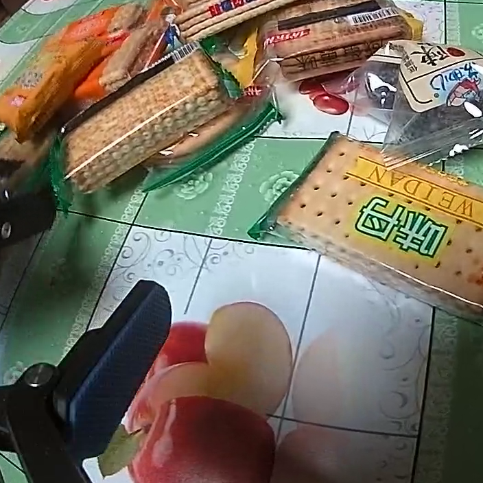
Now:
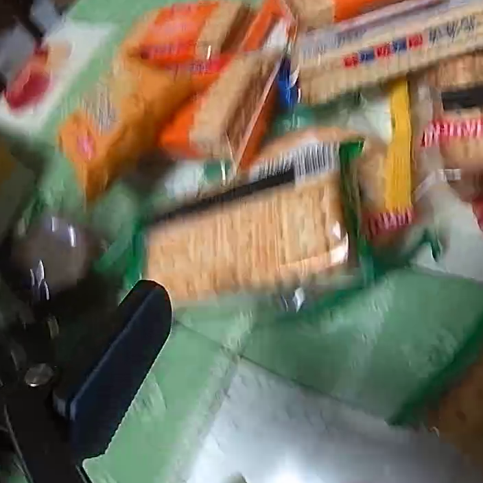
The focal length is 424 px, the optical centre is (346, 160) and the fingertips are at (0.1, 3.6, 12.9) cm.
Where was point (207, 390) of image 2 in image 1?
[107, 256]
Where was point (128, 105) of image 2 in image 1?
[51, 65]
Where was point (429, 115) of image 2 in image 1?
[268, 35]
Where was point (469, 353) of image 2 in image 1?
[307, 170]
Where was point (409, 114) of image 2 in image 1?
[257, 43]
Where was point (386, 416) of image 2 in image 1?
[246, 231]
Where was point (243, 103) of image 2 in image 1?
[140, 53]
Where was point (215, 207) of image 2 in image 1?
[119, 97]
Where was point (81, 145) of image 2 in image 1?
[13, 103]
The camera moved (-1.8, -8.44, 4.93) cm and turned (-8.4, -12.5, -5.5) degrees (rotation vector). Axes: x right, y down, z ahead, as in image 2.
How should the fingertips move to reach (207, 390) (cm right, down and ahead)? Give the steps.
Same point in image 1: (107, 256)
Lens distortion: too large to triangulate
Depth by eye ≈ 14.6 cm
Right of the camera ≈ -5.6 cm
Down from the camera ≈ 9.3 cm
Offset = (right, down, depth) − fingertips = (-5.6, 9.3, 14.6) − (0.1, 3.6, 12.9) = (-5.7, 5.7, 1.7) cm
Would closing now pinch that exact spot? no
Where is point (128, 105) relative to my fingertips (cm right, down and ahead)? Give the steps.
Same point in image 1: (51, 65)
Lens distortion: too large to triangulate
Depth by eye ≈ 18.6 cm
Right of the camera ≈ -10.6 cm
Down from the camera ≈ -2.6 cm
Offset = (right, down, depth) − fingertips = (-10.6, -2.6, 18.6) − (0.1, 3.6, 12.9) = (-10.7, -6.2, 5.7) cm
Would closing now pinch that exact spot? no
